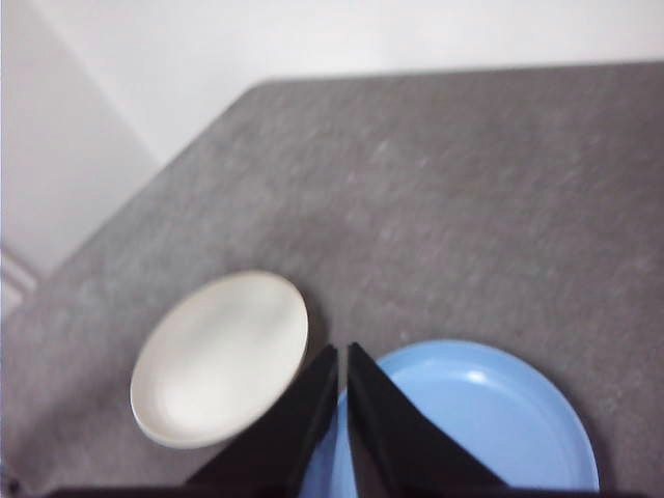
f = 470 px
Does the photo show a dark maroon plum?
no
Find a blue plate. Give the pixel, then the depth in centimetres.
column 476, row 425, 36.6cm
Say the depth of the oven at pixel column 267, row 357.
no oven in this image
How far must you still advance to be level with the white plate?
32.9cm
